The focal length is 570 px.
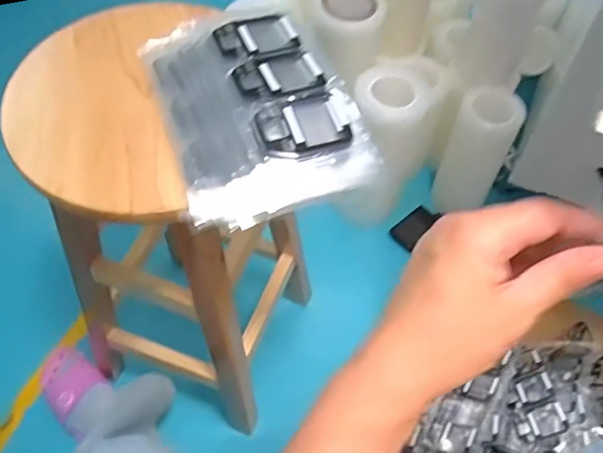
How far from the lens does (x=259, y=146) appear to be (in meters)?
0.46

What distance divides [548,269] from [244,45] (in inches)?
14.48

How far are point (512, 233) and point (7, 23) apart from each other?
5.638 feet

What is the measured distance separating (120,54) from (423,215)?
2.590ft

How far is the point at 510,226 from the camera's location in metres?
0.27

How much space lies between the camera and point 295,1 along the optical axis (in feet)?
4.38

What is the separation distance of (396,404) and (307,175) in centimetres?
25.9

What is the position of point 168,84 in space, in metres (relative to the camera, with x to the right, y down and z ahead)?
(-0.130, -0.138, 0.557)

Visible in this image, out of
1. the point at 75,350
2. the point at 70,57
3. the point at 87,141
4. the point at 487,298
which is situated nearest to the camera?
the point at 487,298

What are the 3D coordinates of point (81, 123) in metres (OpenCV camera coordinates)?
(-0.211, -0.099, 0.551)

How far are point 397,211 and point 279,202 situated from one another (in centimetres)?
77.0

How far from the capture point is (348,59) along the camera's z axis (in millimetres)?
1048

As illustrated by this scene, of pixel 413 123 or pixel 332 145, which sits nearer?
pixel 332 145

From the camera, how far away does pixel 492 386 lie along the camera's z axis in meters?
0.93

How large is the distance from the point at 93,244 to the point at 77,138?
21.7cm

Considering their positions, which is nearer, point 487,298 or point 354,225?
point 487,298

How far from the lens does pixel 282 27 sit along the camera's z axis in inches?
21.74

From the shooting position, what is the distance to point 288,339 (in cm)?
107.8

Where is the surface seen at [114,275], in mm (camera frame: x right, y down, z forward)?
(-243, 63, 744)

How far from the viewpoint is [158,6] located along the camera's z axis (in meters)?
0.64

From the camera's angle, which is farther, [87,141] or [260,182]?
[87,141]

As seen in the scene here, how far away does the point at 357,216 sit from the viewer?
117.6 cm

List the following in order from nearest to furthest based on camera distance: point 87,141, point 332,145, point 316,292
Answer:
point 332,145 → point 87,141 → point 316,292
